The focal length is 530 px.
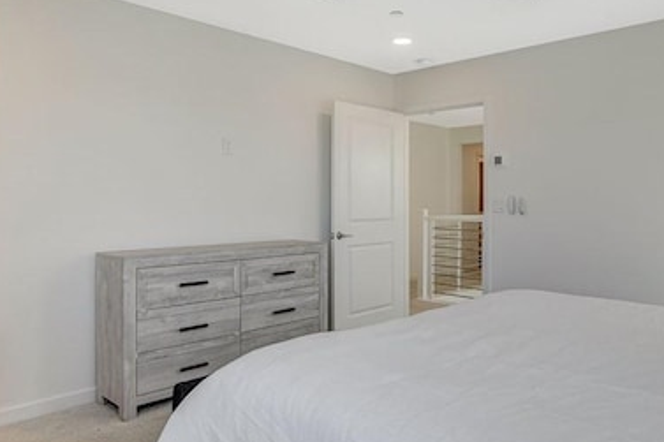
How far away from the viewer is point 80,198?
328cm

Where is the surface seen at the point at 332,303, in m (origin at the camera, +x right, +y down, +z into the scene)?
(0.02, 0.68, 4.51)

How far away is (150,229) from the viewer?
3.56 metres

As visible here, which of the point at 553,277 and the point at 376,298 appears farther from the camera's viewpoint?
the point at 376,298

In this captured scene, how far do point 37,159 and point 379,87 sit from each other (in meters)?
2.93

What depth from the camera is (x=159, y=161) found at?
11.8ft

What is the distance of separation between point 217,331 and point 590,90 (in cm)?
303

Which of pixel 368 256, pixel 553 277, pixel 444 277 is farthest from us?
pixel 444 277

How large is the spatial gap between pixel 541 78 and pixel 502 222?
1.17m

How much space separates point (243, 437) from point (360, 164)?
336cm

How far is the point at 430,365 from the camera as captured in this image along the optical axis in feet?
5.13

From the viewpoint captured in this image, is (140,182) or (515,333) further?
(140,182)

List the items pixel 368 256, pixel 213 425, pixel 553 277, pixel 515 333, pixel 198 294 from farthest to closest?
pixel 368 256 > pixel 553 277 > pixel 198 294 > pixel 515 333 > pixel 213 425

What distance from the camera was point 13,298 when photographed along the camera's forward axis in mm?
3079

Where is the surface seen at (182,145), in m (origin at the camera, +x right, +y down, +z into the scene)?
(-0.99, -0.52, 3.69)

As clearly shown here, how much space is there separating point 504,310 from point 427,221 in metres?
4.12

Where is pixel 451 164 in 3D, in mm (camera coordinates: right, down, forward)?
(2014, -943, 8597)

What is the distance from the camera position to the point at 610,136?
3.52 m

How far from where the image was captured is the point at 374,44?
13.5 feet

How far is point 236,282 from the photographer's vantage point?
11.2ft

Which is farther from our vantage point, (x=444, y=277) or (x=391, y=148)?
(x=444, y=277)

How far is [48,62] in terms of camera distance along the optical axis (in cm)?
313

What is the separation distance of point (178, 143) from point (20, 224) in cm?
104
